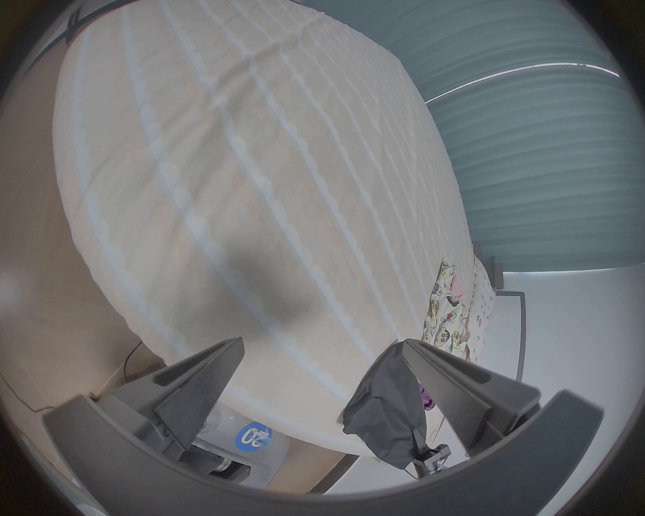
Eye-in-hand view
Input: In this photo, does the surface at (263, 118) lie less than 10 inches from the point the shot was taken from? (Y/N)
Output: Y
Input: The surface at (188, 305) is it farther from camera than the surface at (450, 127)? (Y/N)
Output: N
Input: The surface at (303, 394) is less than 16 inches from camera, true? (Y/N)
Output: Y
